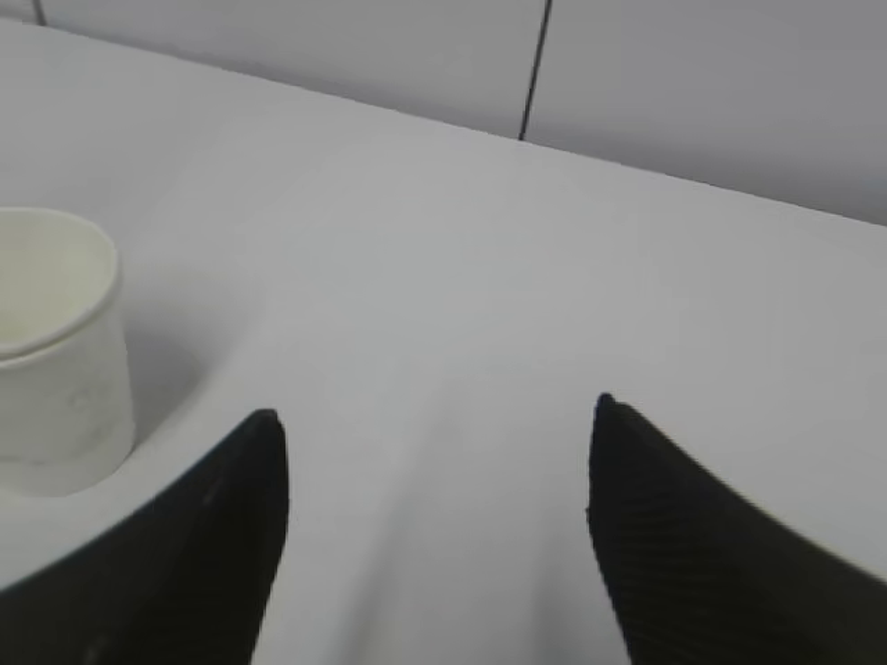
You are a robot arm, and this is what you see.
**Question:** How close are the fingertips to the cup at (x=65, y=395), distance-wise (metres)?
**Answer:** 0.166 m

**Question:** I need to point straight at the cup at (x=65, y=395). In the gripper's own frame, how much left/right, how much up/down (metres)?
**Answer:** 0.123 m left, 0.048 m down

